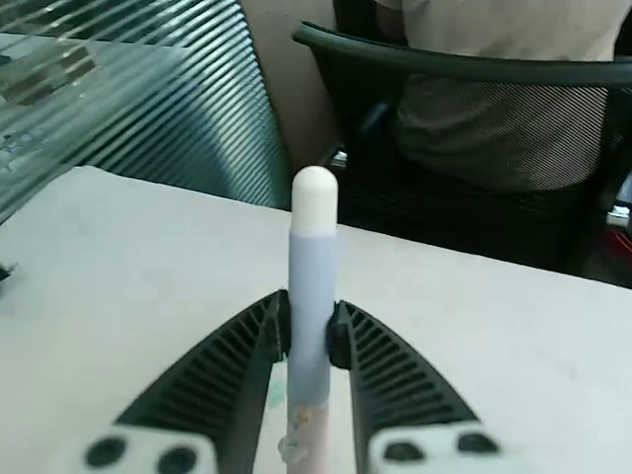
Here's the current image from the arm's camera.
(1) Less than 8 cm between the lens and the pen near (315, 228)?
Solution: no
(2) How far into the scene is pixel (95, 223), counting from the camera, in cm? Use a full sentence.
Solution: Pixel (95, 223) has a depth from the camera of 67.2 cm.
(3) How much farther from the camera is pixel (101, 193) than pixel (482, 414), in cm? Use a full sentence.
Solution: Subtracting the depth of pixel (482, 414) from that of pixel (101, 193) gives 30.8 cm.
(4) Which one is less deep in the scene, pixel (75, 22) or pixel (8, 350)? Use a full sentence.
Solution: Of pixel (8, 350) and pixel (75, 22), the one nearer the lens is pixel (8, 350).
